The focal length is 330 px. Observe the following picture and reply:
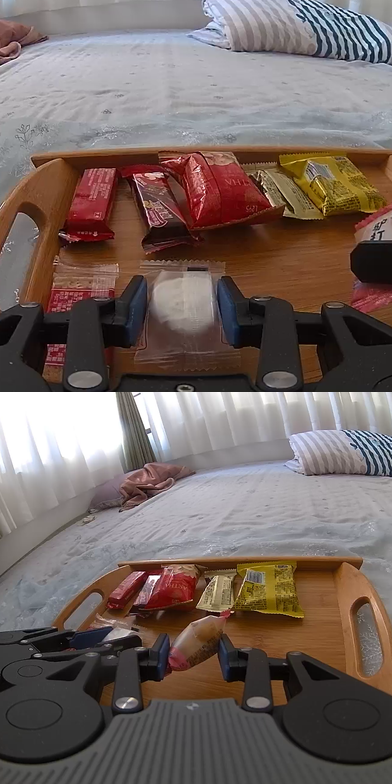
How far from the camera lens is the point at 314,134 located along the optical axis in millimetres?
372

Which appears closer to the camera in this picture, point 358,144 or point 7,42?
point 358,144

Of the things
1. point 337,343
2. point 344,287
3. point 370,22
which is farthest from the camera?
point 370,22

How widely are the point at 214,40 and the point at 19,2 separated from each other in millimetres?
981

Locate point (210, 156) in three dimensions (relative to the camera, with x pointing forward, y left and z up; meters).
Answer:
(0.233, -0.010, 0.028)

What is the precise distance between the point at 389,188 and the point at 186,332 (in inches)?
9.80

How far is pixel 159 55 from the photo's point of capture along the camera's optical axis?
82.4cm

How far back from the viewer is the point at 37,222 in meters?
0.21

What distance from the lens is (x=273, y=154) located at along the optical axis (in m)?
0.30

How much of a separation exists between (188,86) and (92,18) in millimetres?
1092

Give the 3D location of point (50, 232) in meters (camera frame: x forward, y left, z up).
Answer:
(0.201, 0.094, -0.023)

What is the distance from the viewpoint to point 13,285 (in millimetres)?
158

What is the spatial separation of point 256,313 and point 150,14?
153.8 cm

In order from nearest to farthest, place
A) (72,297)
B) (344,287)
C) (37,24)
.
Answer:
(72,297), (344,287), (37,24)

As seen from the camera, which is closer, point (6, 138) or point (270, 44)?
point (6, 138)

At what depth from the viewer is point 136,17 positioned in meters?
1.35

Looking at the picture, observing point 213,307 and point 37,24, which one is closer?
point 213,307

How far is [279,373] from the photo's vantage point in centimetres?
6.2

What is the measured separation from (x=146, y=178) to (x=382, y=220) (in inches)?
6.41

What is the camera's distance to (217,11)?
103.7 cm

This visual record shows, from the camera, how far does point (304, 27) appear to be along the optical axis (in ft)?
3.29

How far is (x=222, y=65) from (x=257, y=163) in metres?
0.56

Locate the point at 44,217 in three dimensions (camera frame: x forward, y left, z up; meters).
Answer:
(0.207, 0.101, -0.014)
